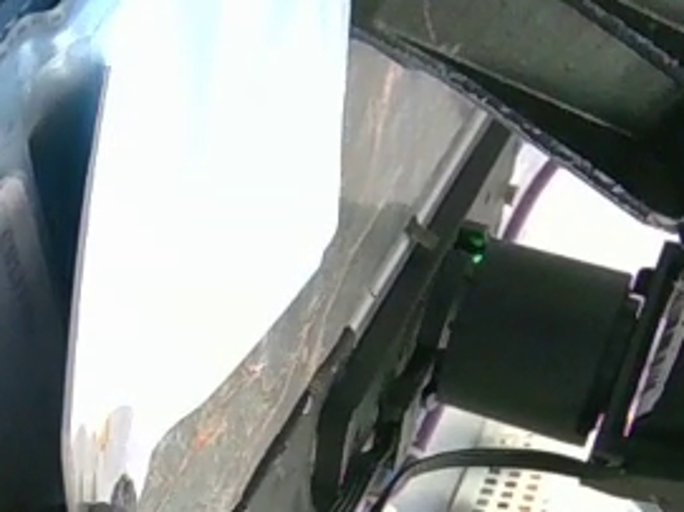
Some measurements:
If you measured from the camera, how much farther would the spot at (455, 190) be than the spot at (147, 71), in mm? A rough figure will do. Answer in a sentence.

Depth-wise, the spot at (455, 190) exceeds the spot at (147, 71) by 277 mm.

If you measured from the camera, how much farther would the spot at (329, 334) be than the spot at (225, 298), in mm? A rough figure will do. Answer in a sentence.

Depth-wise, the spot at (329, 334) exceeds the spot at (225, 298) by 121 mm.

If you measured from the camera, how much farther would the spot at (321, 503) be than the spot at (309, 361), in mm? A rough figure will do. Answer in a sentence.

Depth-wise, the spot at (321, 503) exceeds the spot at (309, 361) by 46 mm.

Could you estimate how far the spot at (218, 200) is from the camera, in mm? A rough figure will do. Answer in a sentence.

The estimated depth of the spot at (218, 200) from the camera is 175 mm.

